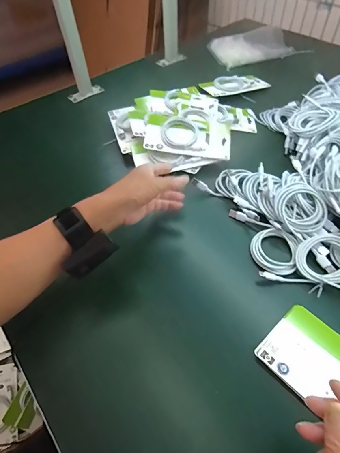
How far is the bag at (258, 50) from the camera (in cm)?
89.1
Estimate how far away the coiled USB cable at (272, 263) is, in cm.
47.5
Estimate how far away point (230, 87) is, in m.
0.810
